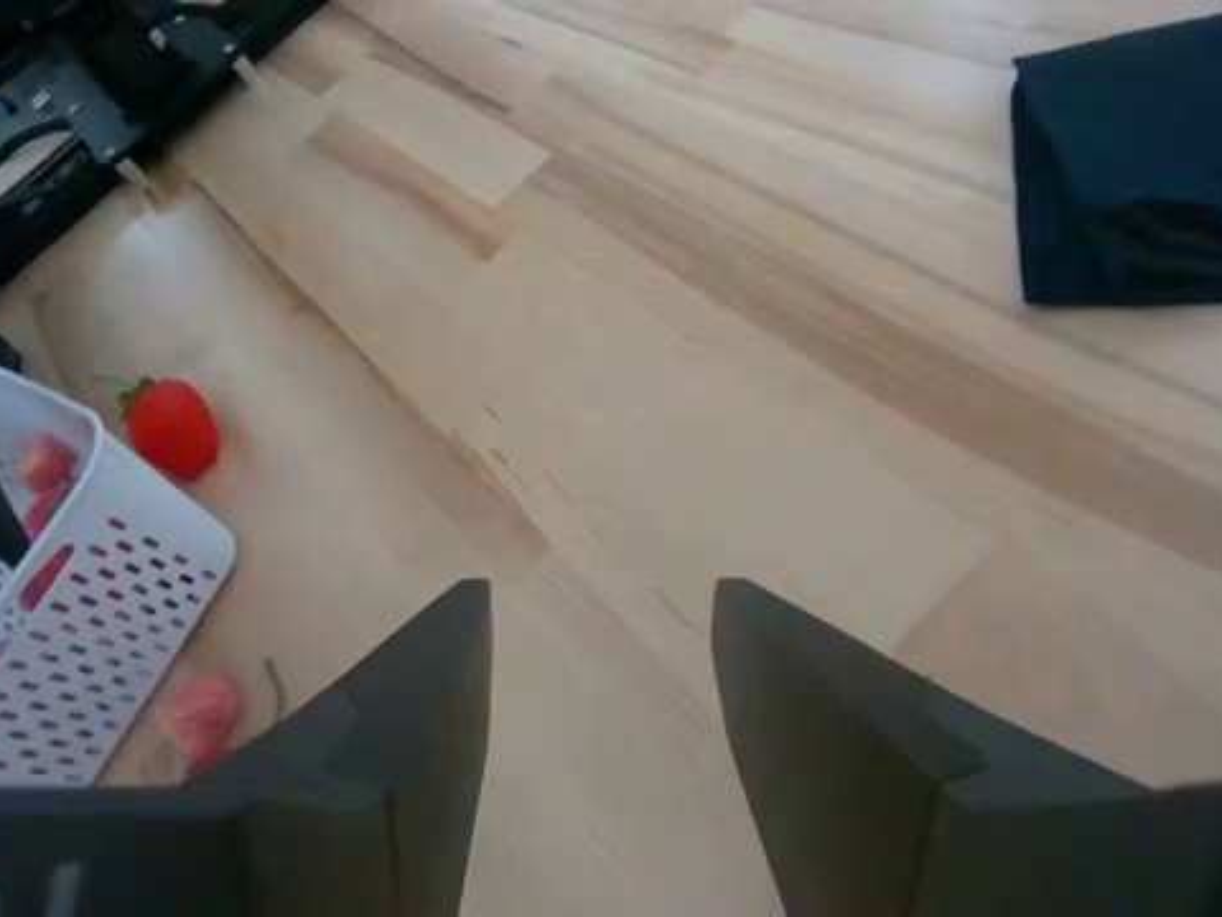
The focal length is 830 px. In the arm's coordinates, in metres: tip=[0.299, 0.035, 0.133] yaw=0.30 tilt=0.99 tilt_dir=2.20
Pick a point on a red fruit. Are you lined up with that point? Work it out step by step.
Red fruit: at (174, 424)
Going straight down, the gripper lands at: (816, 791)
Error right in the image ≈ -0.254 m
Error up in the image ≈ 0.173 m
Image right, in the arm's axes = (cos(yaw), sin(yaw)) = (cos(0.30), sin(0.30)) = (0.955, 0.296)
Image up, in the arm's axes = (-sin(yaw), cos(yaw)) = (-0.296, 0.955)
Move = error right × image right + error up × image up = -0.254 × (0.955, 0.296) + 0.173 × (-0.296, 0.955) = (-0.294, 0.090) m
New position = tip + move = (0.299, 0.035) + (-0.294, 0.090) = (0.005, 0.125) m
Distance to move = √((-0.294)² + 0.090²) = 0.307 m
Lined up (within 0.02 m)? 0.307 ≥ 0.02, so no
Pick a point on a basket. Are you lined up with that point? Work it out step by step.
Basket: at (113, 612)
Going straight down, the gripper lands at: (816, 791)
Error right in the image ≈ -0.237 m
Error up in the image ≈ 0.072 m
Image right, in the arm's axes = (cos(yaw), sin(yaw)) = (cos(0.30), sin(0.30)) = (0.955, 0.296)
Image up, in the arm's axes = (-sin(yaw), cos(yaw)) = (-0.296, 0.955)
Move = error right × image right + error up × image up = -0.237 × (0.955, 0.296) + 0.072 × (-0.296, 0.955) = (-0.248, -0.001) m
New position = tip + move = (0.299, 0.035) + (-0.248, -0.001) = (0.051, 0.034) m
Distance to move = √((-0.248)² + (-0.001)²) = 0.248 m
Lined up (within 0.02 m)? 0.248 ≥ 0.02, so no
